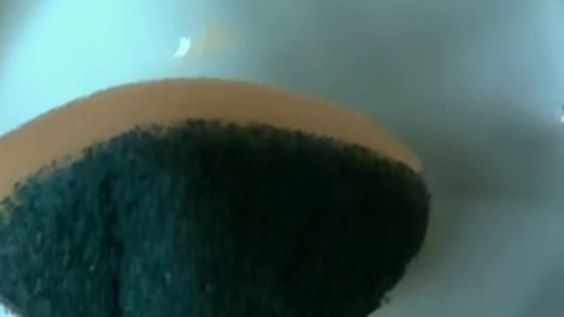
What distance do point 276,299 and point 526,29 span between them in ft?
0.348

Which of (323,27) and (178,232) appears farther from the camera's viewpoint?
(323,27)

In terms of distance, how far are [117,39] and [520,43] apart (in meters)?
0.091

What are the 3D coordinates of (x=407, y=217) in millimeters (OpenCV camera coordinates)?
(16, 8, 87)

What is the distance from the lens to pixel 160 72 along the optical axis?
13.7 centimetres

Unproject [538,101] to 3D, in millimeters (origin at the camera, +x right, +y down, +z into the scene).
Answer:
(60, -14, 164)

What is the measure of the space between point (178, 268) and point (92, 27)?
0.073 metres

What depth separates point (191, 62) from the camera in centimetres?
13.8

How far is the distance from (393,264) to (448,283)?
9.2 centimetres

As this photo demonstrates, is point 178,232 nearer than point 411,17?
Yes

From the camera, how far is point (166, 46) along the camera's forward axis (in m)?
0.136

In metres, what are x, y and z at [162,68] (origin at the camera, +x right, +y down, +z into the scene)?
(-0.025, -0.019, 0.137)

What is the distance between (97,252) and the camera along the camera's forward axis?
75 millimetres

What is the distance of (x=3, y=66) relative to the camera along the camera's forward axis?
0.420 ft

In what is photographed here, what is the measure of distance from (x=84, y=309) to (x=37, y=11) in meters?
0.074

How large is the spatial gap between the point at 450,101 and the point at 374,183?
8.0 cm

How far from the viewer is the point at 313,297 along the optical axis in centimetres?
8.3

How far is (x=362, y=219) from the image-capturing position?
8.4cm

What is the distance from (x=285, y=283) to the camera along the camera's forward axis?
0.264 feet

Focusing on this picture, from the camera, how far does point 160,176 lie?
7.3cm
